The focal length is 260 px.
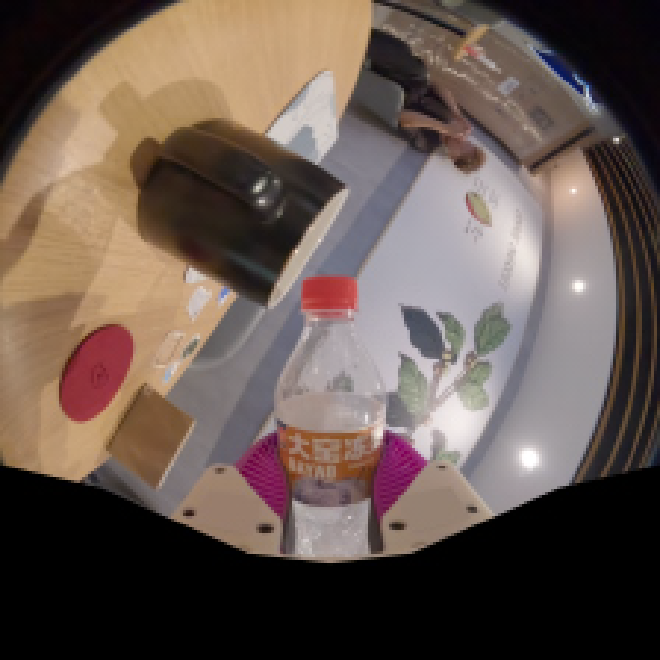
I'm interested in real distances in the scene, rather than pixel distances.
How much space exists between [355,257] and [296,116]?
103.0cm

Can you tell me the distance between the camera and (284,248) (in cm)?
11.7

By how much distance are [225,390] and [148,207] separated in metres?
1.145

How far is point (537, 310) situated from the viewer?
1.450 meters

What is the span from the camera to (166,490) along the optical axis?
1.054 metres

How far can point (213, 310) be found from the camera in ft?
1.396

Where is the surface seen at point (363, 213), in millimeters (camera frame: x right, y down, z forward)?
(175, -600, 1243)

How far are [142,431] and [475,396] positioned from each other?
5.187 feet

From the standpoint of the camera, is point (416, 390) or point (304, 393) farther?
point (416, 390)

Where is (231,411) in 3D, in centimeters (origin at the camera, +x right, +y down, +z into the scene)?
(-47.3, 39.2, 112.7)

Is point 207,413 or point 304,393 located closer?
point 304,393

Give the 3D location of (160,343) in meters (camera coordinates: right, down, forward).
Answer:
(-0.219, 0.018, 0.281)

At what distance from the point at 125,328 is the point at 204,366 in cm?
70.1

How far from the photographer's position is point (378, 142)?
49.76 inches

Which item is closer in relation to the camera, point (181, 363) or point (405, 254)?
point (181, 363)

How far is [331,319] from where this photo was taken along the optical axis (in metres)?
0.125

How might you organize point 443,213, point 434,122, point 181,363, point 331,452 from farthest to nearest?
1. point 443,213
2. point 434,122
3. point 181,363
4. point 331,452

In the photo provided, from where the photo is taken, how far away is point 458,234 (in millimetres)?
1311

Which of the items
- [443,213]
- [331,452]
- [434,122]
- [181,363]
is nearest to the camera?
[331,452]

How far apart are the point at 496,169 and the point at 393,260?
1.373 m

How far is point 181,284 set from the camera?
0.851ft

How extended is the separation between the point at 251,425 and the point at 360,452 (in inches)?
46.37

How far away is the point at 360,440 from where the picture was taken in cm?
10.8
